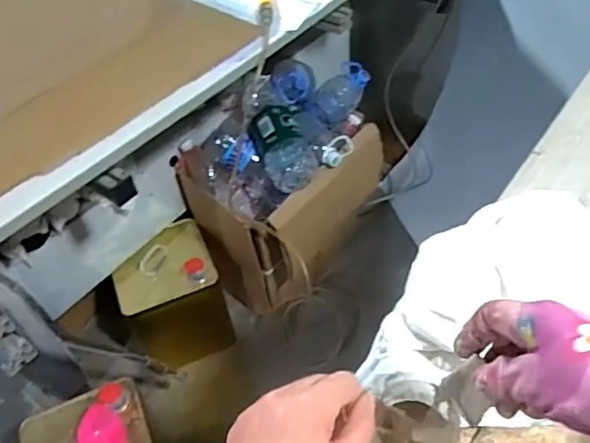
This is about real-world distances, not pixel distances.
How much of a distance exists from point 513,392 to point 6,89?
0.88 m

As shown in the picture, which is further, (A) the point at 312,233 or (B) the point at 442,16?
(B) the point at 442,16

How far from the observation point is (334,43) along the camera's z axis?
67.49 inches

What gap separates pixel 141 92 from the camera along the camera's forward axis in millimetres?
1089

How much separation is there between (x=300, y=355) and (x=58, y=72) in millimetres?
970

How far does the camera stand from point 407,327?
52.9 centimetres

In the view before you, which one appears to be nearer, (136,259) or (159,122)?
(159,122)

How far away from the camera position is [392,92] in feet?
5.89

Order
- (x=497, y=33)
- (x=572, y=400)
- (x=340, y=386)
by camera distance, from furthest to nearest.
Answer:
(x=497, y=33) → (x=340, y=386) → (x=572, y=400)

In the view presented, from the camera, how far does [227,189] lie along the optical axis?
1.41 metres

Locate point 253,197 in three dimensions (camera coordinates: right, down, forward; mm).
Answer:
(-100, -58, 1353)

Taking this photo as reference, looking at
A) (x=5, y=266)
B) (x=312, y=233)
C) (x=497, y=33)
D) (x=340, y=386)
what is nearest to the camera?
(x=340, y=386)

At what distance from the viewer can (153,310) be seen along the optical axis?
4.531ft

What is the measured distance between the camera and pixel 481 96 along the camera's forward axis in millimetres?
1596

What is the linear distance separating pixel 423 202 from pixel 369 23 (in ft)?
1.91

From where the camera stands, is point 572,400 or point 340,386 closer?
point 572,400

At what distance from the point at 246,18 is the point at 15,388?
1.25 metres

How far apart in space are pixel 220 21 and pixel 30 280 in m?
0.67

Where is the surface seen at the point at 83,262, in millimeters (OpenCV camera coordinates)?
(-477, 92, 1265)

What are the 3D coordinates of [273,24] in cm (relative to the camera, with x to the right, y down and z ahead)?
(-3.8, -35.7, 101.5)

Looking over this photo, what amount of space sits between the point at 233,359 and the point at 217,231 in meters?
0.41

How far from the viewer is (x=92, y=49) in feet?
3.20

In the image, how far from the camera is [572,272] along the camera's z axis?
0.57 metres
